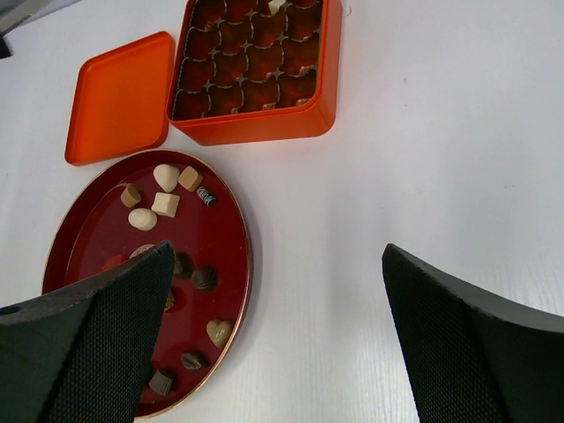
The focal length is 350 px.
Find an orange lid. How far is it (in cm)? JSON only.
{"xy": [118, 118], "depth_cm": 50.6}
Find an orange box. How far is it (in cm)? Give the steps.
Location: (224, 101)
Edge pixels: (174, 72), (337, 72)
Span in the image = 337 - 174 = 163 px
True span ≈ 19.1 cm
Distance = focal length × true span / span in the image = 350 × 19.1 / 163 = 41.0 cm
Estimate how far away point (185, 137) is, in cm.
44.7
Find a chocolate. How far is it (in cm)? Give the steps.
Location: (204, 278)
Edge pixels: (194, 285), (216, 274)
Span in the image = √((216 - 194)² + (285 - 274)²) = 25 px
True span ≈ 2.6 cm
Distance = focal length × true span / span in the image = 350 × 2.6 / 25 = 36.4 cm
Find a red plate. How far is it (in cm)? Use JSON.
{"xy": [94, 233], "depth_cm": 46.3}
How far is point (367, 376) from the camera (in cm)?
29.8
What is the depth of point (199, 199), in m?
0.408
